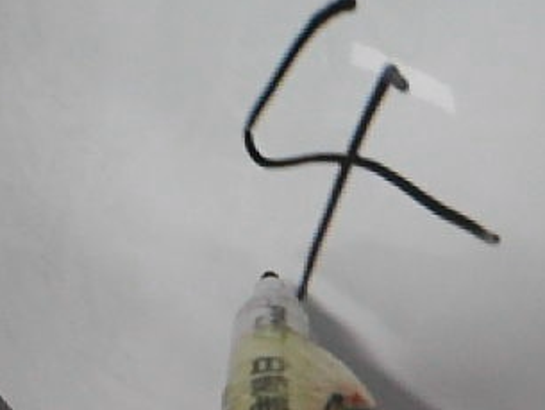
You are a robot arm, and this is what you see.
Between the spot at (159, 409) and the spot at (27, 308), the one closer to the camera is the spot at (159, 409).
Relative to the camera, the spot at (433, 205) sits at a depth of 18.1 centimetres.
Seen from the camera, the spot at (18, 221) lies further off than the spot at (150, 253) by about 4.5 centimetres.
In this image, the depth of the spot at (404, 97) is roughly 18.3 centimetres.
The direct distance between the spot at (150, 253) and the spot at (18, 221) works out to 6.7 centimetres.
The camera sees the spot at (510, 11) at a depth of 16.6 centimetres.
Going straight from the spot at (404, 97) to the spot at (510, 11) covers 2.8 centimetres.
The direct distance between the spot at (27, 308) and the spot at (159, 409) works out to 6.9 centimetres.
